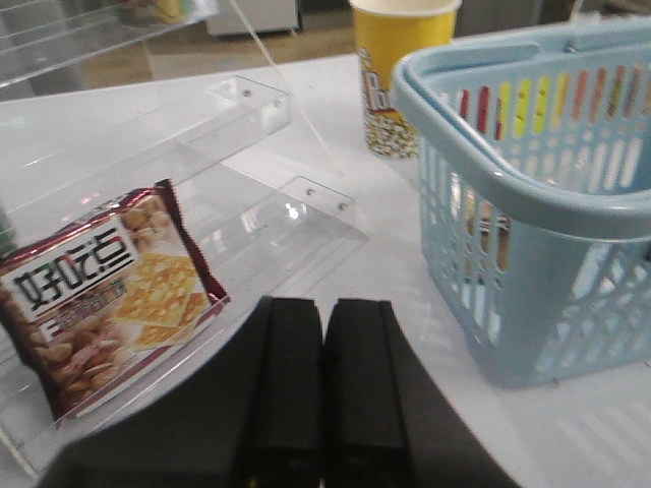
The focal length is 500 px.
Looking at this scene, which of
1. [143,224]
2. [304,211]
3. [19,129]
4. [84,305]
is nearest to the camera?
[84,305]

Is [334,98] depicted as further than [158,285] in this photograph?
Yes

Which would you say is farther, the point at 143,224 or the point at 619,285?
the point at 143,224

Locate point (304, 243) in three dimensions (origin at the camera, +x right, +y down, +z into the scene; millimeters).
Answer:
(-22, 22, 505)

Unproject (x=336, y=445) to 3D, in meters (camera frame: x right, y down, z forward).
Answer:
(0.001, 0.032, 0.071)

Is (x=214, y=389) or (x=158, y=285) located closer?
(x=214, y=389)

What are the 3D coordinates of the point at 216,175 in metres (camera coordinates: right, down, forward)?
(-0.136, -0.057, 0.614)

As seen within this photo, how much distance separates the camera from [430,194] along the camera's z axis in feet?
1.311

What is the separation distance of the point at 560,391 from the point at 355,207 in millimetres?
268

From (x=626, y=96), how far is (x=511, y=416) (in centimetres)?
31.4

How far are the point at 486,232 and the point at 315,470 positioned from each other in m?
0.308

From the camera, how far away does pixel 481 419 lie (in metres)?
0.348

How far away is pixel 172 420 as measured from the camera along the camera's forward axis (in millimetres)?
69

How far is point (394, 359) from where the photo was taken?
0.091 m

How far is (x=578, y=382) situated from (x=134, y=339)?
32.4cm

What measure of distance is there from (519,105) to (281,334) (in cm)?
40.6

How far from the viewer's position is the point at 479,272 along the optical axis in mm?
348

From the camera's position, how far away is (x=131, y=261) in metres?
0.351

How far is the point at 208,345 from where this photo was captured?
402 mm

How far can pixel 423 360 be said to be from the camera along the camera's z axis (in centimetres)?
38.8

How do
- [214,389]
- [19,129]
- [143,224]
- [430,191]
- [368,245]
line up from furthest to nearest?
[19,129], [368,245], [430,191], [143,224], [214,389]

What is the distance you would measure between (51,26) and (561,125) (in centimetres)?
43.6

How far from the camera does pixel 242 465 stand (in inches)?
2.61
